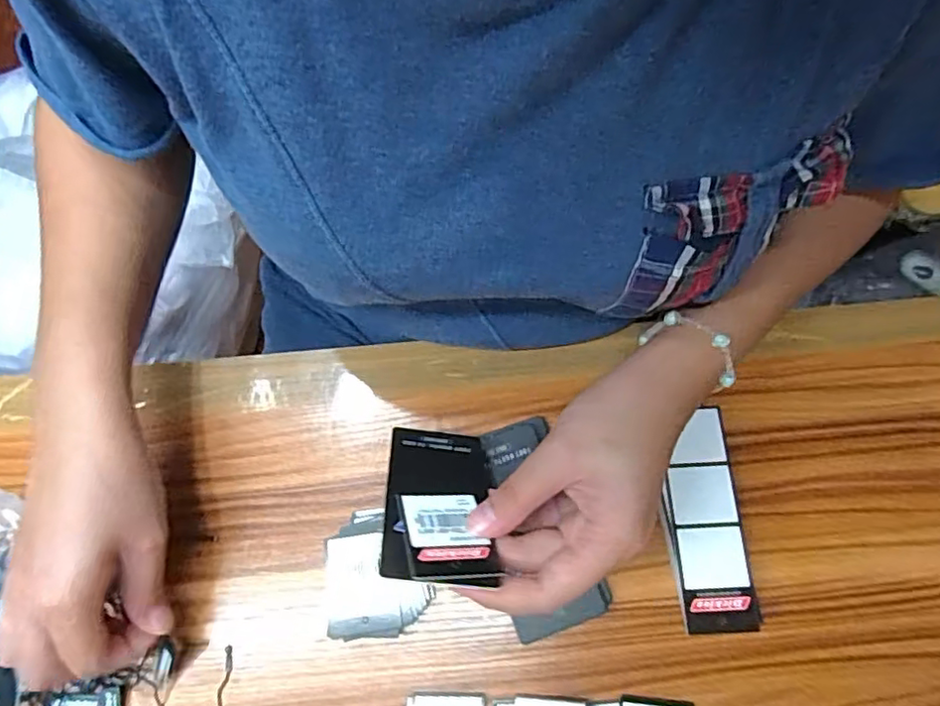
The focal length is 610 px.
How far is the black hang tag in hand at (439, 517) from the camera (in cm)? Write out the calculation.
Edges: (438, 431), (438, 583)
True size ≈ 7.1 cm
Apparent size = 583 - 431 = 152 px
Distance = focal length × true size / apparent size = 610 × 7.1 / 152 = 28.5 cm
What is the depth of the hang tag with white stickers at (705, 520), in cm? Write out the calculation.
Edges: (699, 407), (744, 632)
True size ≈ 12.8 cm
Apparent size = √((744 - 699)² + (632 - 407)²) = 229 px
Distance = focal length × true size / apparent size = 610 × 12.8 / 229 = 34.1 cm
